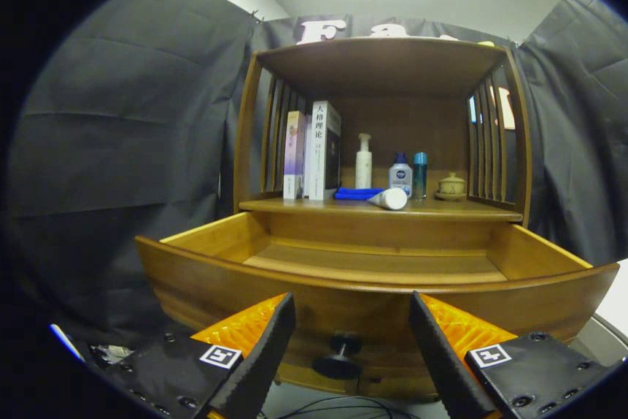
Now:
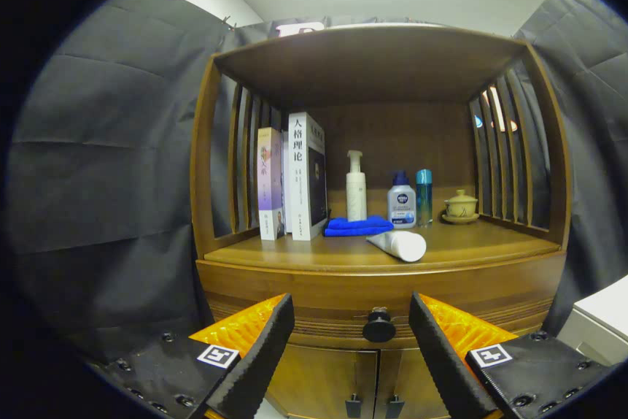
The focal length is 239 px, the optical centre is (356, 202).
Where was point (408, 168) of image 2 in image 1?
[408, 150]
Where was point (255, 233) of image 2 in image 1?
[279, 194]
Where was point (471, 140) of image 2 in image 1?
[466, 131]
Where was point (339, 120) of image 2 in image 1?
[354, 109]
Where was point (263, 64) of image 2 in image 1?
[294, 61]
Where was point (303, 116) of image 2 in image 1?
[324, 103]
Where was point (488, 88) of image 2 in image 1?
[479, 88]
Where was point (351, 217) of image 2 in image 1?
[357, 186]
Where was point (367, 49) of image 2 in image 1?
[377, 54]
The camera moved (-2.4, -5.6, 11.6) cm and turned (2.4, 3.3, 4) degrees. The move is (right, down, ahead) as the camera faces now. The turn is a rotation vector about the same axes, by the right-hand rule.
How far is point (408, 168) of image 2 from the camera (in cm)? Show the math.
Same point in image 1: (408, 150)
Lens distortion: too large to triangulate
Depth ≈ 61.7 cm
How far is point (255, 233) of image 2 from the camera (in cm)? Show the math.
Same point in image 1: (279, 194)
Lens distortion: too large to triangulate
Depth ≈ 44.3 cm
